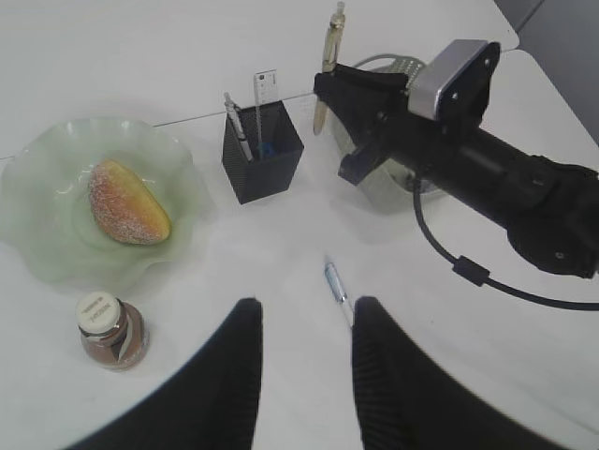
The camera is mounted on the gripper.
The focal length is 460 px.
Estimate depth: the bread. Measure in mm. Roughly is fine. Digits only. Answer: 515
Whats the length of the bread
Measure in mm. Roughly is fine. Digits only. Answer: 110
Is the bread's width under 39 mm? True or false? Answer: False.
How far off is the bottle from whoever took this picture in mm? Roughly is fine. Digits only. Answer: 384
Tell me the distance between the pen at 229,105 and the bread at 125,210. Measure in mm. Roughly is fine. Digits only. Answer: 166
